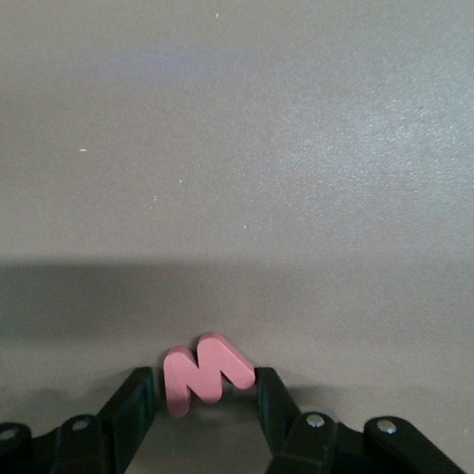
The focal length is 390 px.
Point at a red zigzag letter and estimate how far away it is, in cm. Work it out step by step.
Pixel: (219, 359)
Endpoints: (165, 387), (240, 355)
Apparent size = √((240 − 165)² + (387 − 355)²) = 82 px
Physical size ≈ 3.2 cm
Depth = focal length × physical size ÷ apparent size = 390 × 3.2 ÷ 82 = 15.2 cm
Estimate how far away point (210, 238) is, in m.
0.151
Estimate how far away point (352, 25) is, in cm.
14.5
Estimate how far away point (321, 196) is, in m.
0.149
